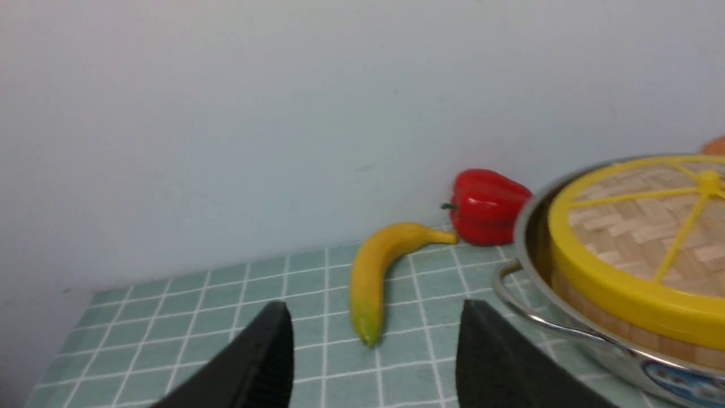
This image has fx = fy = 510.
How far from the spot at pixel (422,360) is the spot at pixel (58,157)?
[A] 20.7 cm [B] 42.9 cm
[B] 42.9 cm
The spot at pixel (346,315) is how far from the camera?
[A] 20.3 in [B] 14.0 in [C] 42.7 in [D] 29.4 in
[A] 20.3 in
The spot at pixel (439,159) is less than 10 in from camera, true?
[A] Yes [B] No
[B] No
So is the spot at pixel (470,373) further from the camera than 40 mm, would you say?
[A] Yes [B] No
[A] Yes
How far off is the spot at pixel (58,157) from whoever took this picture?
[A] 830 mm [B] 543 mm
[B] 543 mm
